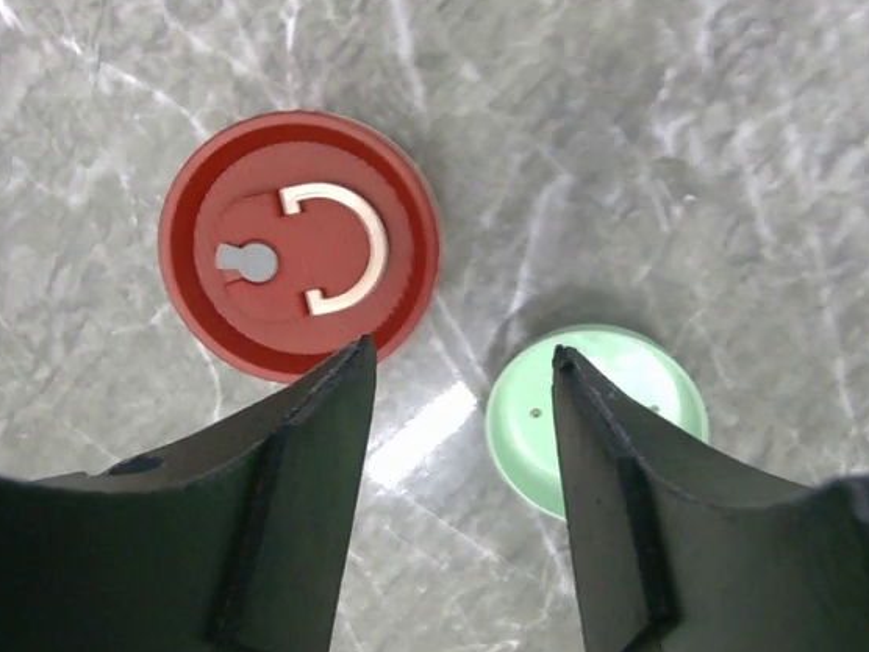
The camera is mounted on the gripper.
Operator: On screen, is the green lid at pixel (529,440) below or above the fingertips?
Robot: Below.
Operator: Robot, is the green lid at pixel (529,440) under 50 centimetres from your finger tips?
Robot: Yes.
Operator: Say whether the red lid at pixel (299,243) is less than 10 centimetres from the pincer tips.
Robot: No.
